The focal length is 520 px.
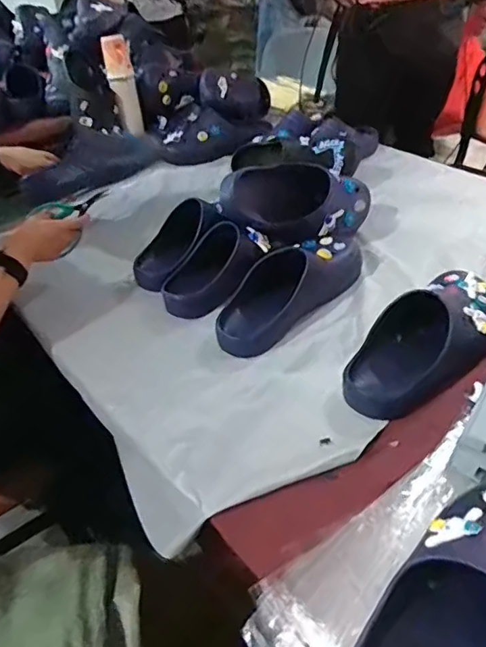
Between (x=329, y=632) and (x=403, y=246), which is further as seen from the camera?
(x=403, y=246)

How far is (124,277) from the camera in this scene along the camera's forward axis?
3.070 feet

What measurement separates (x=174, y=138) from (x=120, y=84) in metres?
0.19

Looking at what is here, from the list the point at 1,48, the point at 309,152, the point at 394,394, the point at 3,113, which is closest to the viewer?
the point at 394,394

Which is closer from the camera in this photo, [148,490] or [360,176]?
[148,490]

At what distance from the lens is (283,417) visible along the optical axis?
679 millimetres

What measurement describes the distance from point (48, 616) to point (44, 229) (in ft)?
1.92

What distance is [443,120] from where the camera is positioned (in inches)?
71.03

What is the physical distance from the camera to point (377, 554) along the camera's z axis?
0.51 m

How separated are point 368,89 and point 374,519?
1.48 m

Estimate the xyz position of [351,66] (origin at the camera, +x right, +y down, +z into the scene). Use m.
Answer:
(0.334, -0.794, 1.576)

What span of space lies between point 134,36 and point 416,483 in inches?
58.65

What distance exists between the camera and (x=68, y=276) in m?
0.92

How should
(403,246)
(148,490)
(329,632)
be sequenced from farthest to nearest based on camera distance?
(403,246) → (148,490) → (329,632)

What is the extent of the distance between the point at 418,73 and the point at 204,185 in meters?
0.88

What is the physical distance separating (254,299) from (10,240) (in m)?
0.41

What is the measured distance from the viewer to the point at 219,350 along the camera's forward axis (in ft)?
2.59

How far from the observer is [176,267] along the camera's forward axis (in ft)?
2.94

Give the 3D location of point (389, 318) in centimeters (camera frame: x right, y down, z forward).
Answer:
(20.7, -0.7, 73.6)

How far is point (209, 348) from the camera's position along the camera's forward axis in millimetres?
792

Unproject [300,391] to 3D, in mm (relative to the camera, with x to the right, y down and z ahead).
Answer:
(79, 93, 720)

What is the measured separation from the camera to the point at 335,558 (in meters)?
0.52
